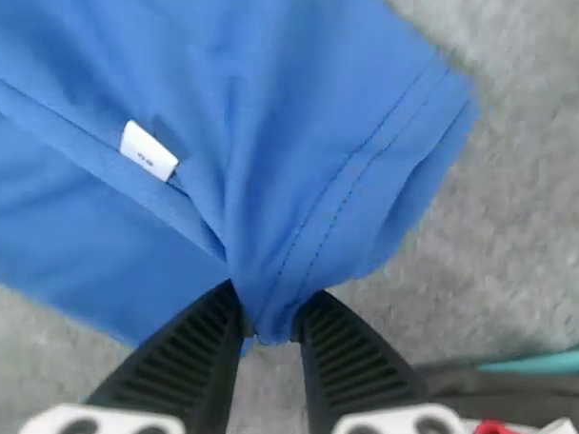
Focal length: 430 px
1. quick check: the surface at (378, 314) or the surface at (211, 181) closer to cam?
the surface at (211, 181)
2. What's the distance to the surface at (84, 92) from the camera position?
approx. 145 mm
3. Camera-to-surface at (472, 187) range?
approx. 185 mm
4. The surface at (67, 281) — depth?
approx. 168 mm
